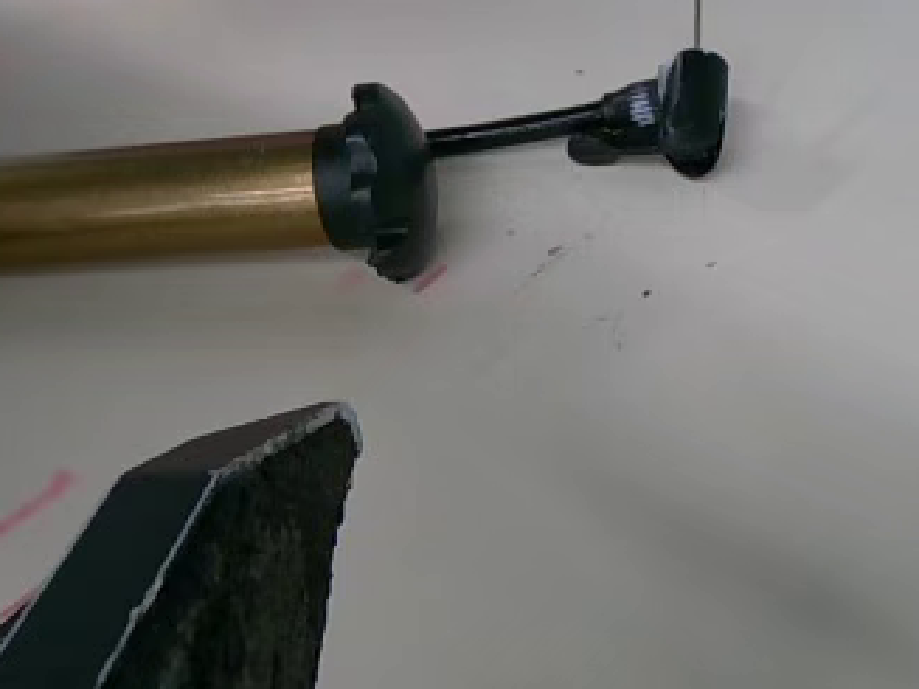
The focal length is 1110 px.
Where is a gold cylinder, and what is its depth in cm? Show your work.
Pixel: (141, 203)
Edge pixels: (52, 155), (60, 264)
Apparent size = sqrt((60 - 52)**2 + (264 - 155)**2) = 109 px
Real size ~ 2.7 cm
Depth = focal length * real size / apparent size = 1110 * 2.7 / 109 = 27.5 cm
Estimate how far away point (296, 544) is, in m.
0.086
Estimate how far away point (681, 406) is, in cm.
23.9
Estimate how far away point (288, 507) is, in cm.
8.5
